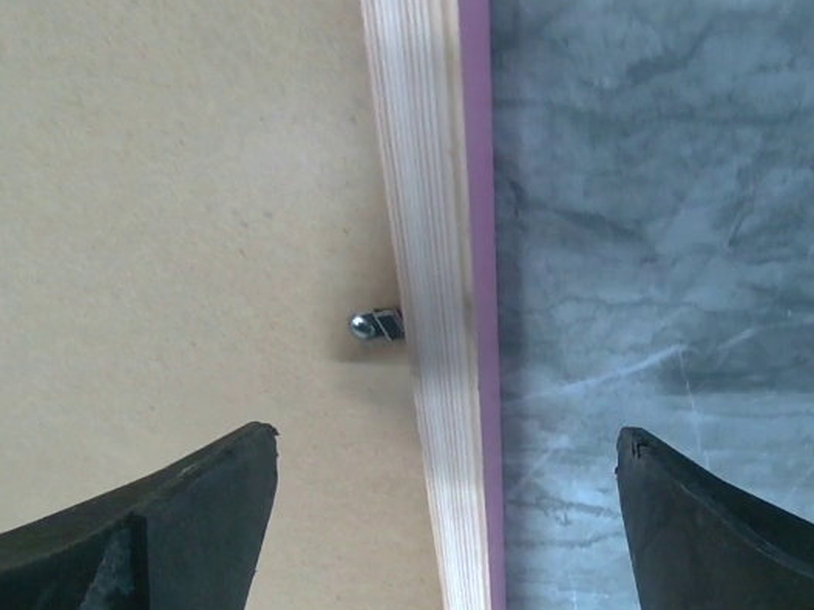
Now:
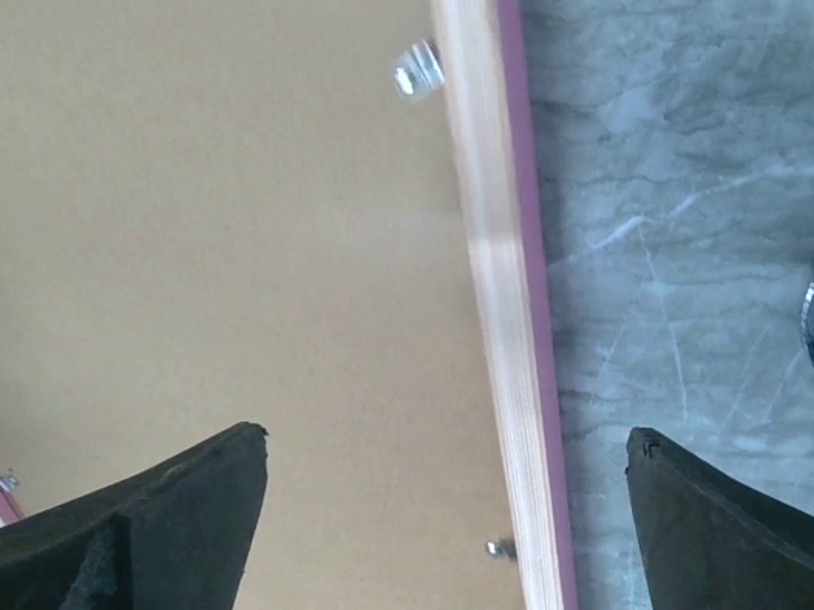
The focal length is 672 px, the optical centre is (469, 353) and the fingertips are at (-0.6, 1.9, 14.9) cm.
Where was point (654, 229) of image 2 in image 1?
[698, 359]
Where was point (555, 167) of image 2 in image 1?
[583, 285]
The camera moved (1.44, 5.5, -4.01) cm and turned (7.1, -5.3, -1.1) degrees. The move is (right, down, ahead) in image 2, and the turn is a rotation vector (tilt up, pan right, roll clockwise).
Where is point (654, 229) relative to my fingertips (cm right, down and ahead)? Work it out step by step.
In image 1: (698, 359)
Lens distortion: small
With the camera's turn undone = (698, 359) rotated by (-7.1, 5.3, 1.1) degrees = (772, 450)
Parallax in y = 450 − 229 = 221 px
Pixels from centre = 450 − 353 = 97 px
Depth = (focal length × move down − pixels from centre × move ahead) / parallax = (672 × 5.5 − 97 × (-4.01)) / 221 = (3696 − (-388.97)) / 221 = 4084.97 / 221 = 18.5 cm
Right of the camera = (x − centre x) × depth / focal length = (654 − 469) × 18.5 / 672 = 5.1 cm
Down from the camera = (y − centre y) × depth / focal length = (229 − 353) × 18.5 / 672 = -3.4 cm
From the fingertips = (right, down, depth) − fingertips = (5.1, -3.4, 18.5) − (-0.6, 1.9, 14.9) = (5.7, -5.3, 3.6) cm
Would closing now pinch that exact spot? no
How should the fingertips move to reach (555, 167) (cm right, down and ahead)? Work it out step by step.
In image 1: (583, 285)
Lens distortion: small
With the camera's turn undone = (583, 285) rotated by (-7.1, 5.3, 1.1) degrees = (648, 371)
Parallax in y = 371 − 167 = 204 px
Pixels from centre = 371 − 353 = 18 px
Depth = (focal length × move down − pixels from centre × move ahead) / parallax = (672 × 5.5 − 18 × (-4.01)) / 204 = (3696 − (-72.18)) / 204 = 3768.18 / 204 = 18.5 cm
Right of the camera = (x − centre x) × depth / focal length = (555 − 469) × 18.5 / 672 = 2.4 cm
Down from the camera = (y − centre y) × depth / focal length = (167 − 353) × 18.5 / 672 = -5.1 cm
From the fingertips = (right, down, depth) − fingertips = (2.4, -5.1, 18.5) − (-0.6, 1.9, 14.9) = (3.0, -7.0, 3.6) cm
Would closing now pinch that exact spot? no
